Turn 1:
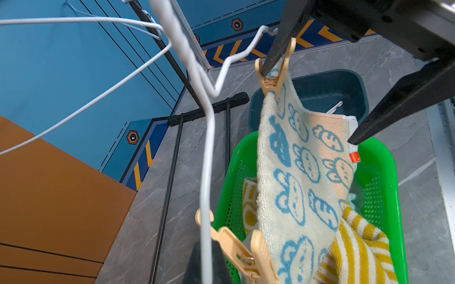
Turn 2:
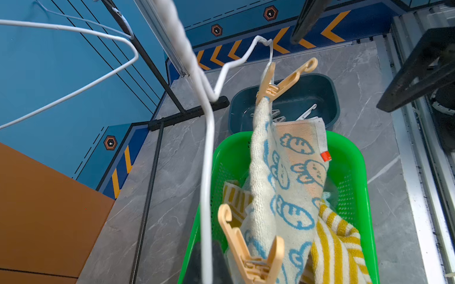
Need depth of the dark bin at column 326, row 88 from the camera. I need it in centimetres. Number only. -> 49.8
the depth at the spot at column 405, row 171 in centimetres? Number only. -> 40.7
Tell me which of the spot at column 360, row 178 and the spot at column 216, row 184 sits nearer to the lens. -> spot at column 360, row 178
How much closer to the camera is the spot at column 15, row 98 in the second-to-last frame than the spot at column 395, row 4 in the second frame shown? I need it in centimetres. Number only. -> 21.5
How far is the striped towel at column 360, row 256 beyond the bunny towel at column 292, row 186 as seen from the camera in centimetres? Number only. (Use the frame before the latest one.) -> 4.4
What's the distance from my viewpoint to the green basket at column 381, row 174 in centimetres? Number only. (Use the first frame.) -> 32.9
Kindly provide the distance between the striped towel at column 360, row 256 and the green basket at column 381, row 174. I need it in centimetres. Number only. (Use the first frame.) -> 13.4
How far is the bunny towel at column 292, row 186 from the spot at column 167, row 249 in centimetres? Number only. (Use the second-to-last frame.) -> 41.2
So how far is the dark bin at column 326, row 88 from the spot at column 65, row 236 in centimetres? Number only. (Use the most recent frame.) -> 73.8
